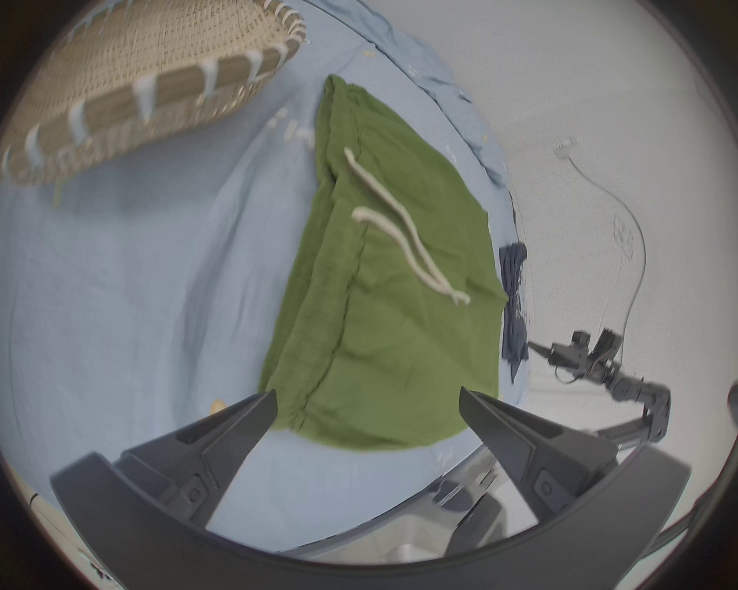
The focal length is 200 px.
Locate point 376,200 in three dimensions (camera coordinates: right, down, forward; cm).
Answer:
(0.7, -8.6, 17.0)

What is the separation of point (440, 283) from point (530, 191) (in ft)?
3.962

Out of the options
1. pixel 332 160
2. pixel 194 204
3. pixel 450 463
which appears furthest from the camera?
pixel 450 463

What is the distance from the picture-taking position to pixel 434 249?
0.235 metres

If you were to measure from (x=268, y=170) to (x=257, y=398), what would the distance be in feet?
0.516

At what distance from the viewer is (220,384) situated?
0.100 m

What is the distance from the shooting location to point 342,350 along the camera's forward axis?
12.3 centimetres

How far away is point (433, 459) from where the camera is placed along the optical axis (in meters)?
0.230

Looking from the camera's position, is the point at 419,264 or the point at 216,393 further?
the point at 419,264

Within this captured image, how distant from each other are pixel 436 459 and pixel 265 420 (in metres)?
0.289

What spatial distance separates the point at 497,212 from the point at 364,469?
2.745ft

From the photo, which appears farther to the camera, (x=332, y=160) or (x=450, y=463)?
(x=450, y=463)

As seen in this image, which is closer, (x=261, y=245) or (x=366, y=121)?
(x=261, y=245)

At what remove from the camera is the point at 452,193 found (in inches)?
12.60

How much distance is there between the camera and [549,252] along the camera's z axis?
0.756 metres

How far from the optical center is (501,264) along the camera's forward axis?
0.553 meters

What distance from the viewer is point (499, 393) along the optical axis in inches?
18.11

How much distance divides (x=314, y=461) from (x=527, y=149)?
5.838ft

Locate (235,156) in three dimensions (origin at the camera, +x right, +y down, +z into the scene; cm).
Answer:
(-10.1, -10.5, 11.3)

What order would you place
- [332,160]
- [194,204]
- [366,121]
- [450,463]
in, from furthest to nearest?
[450,463]
[366,121]
[332,160]
[194,204]

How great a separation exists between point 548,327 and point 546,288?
0.607ft

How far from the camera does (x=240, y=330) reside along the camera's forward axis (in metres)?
0.113

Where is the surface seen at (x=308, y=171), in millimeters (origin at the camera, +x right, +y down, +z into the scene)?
(-53, -110, 155)
